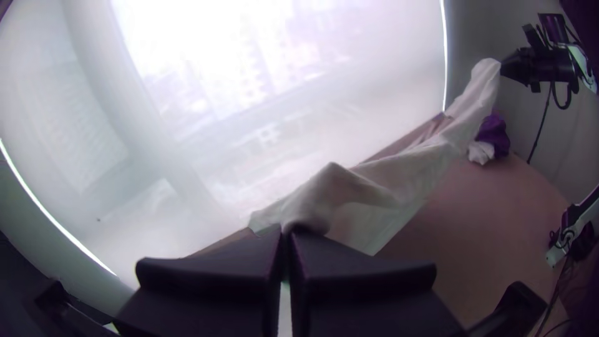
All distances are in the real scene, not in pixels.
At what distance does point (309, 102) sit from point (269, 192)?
0.344 m

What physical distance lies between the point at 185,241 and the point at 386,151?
791 millimetres

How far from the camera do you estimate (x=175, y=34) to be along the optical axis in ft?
1.329

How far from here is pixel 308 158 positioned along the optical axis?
761 millimetres

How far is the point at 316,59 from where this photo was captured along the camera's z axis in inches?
22.75

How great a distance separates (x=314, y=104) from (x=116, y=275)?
3.661 feet

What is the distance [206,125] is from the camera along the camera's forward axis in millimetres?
564

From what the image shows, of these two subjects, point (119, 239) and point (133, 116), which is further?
point (119, 239)

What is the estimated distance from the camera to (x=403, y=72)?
719 mm

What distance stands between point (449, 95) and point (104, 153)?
1.582 metres

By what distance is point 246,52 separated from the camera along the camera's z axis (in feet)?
1.637

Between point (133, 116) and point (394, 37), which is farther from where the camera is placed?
point (394, 37)

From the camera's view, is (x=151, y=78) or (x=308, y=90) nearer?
(x=151, y=78)

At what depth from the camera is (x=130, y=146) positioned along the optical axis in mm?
488

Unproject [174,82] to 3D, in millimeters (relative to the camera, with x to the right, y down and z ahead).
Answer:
(-283, -232, 468)

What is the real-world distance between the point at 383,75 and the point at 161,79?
29.21 inches

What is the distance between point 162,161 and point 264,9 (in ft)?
1.680

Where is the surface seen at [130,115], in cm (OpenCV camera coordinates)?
(-41.2, -15.4, 45.2)

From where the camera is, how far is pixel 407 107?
823 millimetres

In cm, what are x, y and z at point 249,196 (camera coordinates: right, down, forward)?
(-12.2, 8.3, 75.3)

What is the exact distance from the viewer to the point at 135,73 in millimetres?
407
